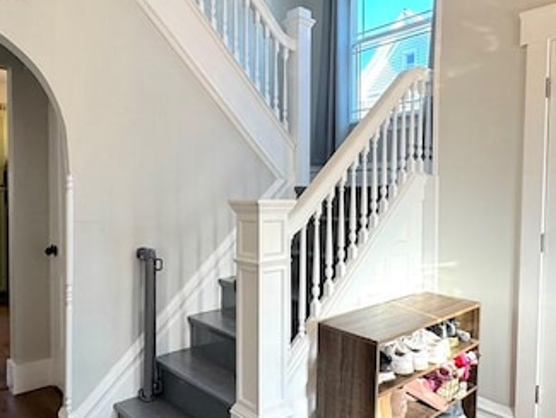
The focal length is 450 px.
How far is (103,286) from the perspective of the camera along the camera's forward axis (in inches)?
89.7

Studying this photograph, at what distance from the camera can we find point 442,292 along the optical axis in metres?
2.68

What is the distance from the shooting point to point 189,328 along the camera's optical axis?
2647 mm

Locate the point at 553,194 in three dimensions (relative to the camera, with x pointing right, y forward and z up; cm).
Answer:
(130, 224, 7)

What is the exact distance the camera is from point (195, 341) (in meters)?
2.62

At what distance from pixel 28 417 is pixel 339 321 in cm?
189

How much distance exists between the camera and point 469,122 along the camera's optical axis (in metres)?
2.54

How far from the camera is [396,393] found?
2.12 metres

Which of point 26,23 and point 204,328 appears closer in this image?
point 26,23

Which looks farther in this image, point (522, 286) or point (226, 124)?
point (226, 124)

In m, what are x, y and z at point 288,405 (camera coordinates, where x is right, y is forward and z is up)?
(0.03, 1.88, -0.81)

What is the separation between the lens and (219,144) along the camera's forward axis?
2.78 meters

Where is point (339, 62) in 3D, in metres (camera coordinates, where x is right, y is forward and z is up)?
(0.53, 4.06, 1.30)

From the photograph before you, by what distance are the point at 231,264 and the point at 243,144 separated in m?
0.78

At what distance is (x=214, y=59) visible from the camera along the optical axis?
8.96ft

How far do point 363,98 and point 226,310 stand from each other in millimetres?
2374

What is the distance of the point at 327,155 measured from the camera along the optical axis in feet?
13.4

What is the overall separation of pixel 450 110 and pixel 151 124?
65.9 inches

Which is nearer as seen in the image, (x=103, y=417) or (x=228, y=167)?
(x=103, y=417)

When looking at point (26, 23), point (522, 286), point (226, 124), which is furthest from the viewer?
point (226, 124)

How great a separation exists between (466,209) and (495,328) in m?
0.64

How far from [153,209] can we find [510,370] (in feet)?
6.76

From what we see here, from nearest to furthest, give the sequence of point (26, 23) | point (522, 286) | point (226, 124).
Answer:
point (26, 23) → point (522, 286) → point (226, 124)
